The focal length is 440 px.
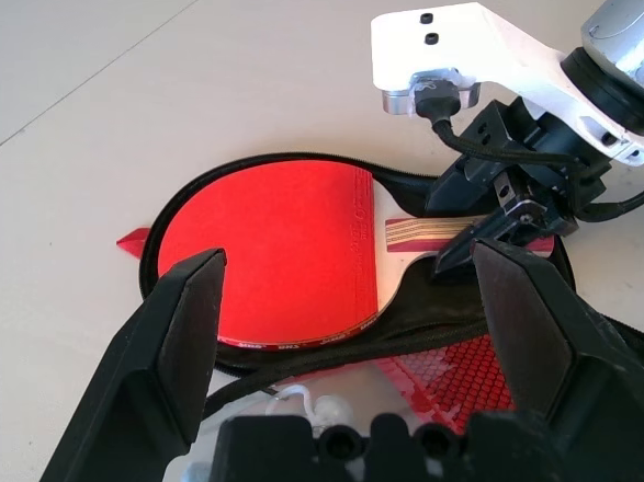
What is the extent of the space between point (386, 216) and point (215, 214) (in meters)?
0.12

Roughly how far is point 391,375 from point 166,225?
0.596 ft

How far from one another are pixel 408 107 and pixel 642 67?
0.316 ft

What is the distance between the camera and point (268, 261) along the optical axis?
0.27 metres

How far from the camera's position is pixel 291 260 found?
273 millimetres

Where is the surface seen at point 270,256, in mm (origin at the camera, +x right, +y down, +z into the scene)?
(-33, 10, 275)

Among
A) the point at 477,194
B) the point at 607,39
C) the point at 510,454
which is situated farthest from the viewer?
the point at 477,194

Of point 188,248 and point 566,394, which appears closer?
point 566,394

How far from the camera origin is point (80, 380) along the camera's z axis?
0.24 meters

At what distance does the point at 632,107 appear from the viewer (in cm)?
18.6

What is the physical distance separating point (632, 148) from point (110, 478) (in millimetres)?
221

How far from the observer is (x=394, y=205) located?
0.30 metres

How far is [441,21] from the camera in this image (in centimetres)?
18.9

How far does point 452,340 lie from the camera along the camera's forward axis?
0.734 feet

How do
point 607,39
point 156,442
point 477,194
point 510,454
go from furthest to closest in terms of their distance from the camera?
point 477,194
point 607,39
point 156,442
point 510,454

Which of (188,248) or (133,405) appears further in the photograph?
(188,248)

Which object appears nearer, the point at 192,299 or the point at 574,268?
the point at 192,299

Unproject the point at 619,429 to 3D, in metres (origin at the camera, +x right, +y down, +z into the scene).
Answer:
(0.048, 0.030, 0.069)

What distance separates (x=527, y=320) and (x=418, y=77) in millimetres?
129

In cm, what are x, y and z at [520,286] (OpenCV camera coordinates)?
(4.4, 1.0, 9.5)

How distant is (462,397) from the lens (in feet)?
0.67

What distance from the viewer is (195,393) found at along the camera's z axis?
9.4cm
